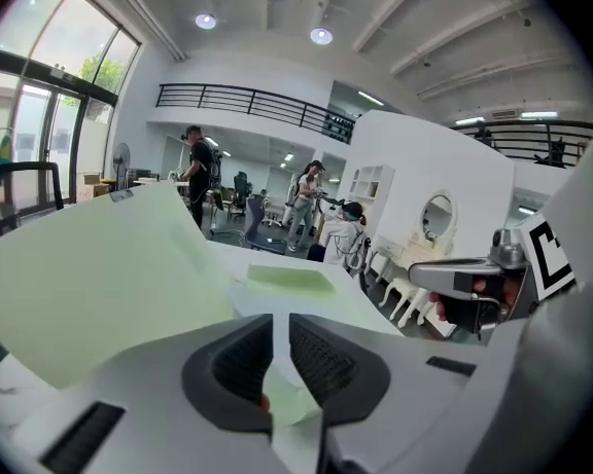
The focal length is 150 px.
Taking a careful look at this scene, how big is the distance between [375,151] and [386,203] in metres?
1.69

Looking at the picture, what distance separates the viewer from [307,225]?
3211 mm

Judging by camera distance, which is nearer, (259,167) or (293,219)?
(293,219)

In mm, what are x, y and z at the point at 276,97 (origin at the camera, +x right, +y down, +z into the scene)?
(-615, -4854, 4291)

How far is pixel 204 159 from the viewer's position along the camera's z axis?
194.1cm

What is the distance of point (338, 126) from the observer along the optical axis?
5.18 metres

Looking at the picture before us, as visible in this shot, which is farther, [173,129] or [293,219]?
[173,129]

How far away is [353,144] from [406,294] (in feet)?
16.75

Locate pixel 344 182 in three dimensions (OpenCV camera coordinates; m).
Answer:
(1.641, -1.857, 5.077)

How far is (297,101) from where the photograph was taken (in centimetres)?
447.0

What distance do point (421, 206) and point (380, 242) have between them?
3.388 feet

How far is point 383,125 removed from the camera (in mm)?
3495

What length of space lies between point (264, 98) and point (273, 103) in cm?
36.6

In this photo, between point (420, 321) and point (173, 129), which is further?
point (173, 129)

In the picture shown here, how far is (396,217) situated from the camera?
9.484 ft

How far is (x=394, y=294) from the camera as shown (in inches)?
99.96

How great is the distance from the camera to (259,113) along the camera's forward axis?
4.37 m
